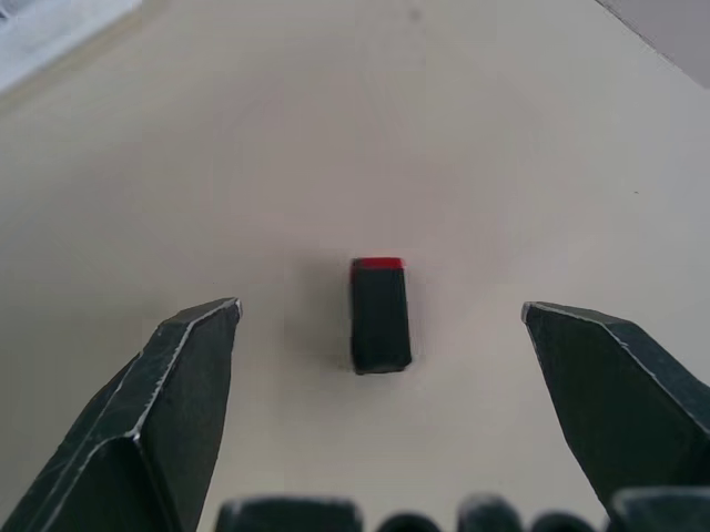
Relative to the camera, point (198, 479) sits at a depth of 72 mm.
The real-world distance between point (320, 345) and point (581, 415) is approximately 68 mm.
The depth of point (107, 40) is 146 mm.
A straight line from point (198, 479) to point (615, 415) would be 69 mm long.
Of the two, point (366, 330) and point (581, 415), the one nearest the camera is point (581, 415).
